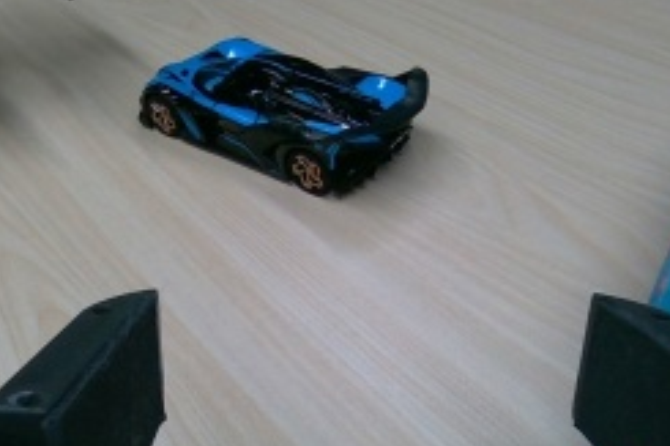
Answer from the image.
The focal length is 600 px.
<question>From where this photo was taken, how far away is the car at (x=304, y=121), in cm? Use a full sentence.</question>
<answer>The estimated depth of the car at (x=304, y=121) from the camera is 25.4 cm.</answer>
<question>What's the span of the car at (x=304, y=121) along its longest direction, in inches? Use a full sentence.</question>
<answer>The object referred to as the car at (x=304, y=121) is roughly 5.0 in long.</answer>
